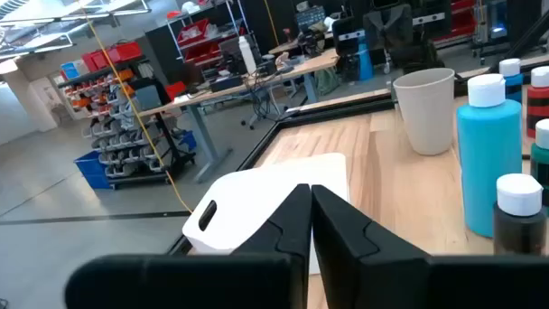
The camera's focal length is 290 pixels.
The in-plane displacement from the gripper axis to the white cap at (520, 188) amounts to 160 mm right and 43 mm down.
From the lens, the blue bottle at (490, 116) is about 244 mm away.
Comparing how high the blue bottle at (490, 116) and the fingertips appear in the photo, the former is higher.
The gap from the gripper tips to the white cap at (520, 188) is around 188 mm.
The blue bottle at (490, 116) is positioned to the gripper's right.
